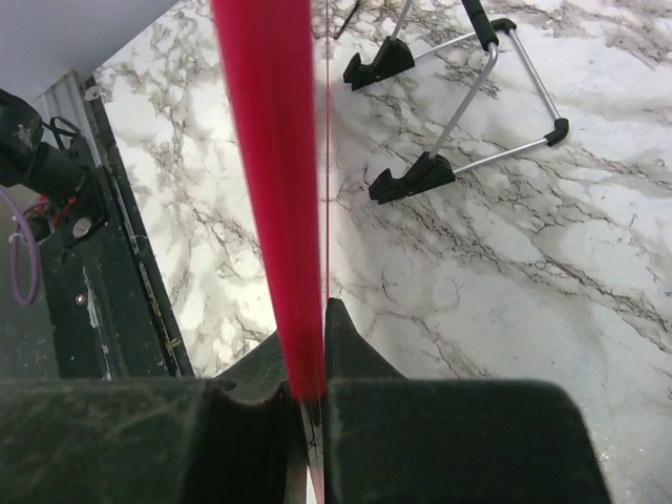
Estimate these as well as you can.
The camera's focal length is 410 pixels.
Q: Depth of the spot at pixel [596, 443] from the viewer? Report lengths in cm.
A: Approximately 25.3 cm.
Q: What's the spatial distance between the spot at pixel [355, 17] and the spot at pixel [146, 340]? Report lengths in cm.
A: Approximately 44.0 cm.
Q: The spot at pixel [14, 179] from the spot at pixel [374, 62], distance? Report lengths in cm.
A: Approximately 42.9 cm.
